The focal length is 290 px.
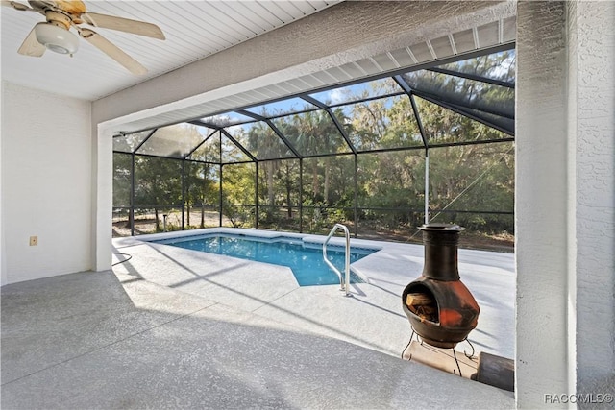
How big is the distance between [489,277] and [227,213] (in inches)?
351

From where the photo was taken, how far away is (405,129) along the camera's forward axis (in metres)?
9.01

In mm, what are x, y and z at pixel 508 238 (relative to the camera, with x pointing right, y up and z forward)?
(5654, -945, 8227)

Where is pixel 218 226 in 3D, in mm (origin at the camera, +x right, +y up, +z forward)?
(-3369, -801, 11102)

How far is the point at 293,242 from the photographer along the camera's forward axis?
9008 millimetres

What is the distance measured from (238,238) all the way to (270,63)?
7805mm

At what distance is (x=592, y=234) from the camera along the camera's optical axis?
1.24 metres

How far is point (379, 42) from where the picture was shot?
6.57 ft

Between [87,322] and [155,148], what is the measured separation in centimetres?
732

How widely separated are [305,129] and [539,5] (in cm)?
729

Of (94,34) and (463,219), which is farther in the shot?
(463,219)

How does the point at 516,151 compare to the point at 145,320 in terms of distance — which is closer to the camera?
the point at 516,151

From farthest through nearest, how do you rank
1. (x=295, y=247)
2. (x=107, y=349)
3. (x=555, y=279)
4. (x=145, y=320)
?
(x=295, y=247) > (x=145, y=320) > (x=107, y=349) > (x=555, y=279)

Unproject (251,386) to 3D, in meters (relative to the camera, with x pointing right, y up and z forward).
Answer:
(-0.34, -1.11, 1.78)

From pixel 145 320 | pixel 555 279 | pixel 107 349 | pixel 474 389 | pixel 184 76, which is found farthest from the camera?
pixel 184 76

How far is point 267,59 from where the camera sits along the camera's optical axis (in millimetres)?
2553

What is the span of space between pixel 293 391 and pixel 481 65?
192 inches

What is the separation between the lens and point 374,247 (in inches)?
298

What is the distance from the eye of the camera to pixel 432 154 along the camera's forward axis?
942 centimetres

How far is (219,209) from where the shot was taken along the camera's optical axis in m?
11.1

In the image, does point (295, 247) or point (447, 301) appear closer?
point (447, 301)

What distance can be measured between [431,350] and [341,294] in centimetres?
149

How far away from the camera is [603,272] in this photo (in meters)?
1.21
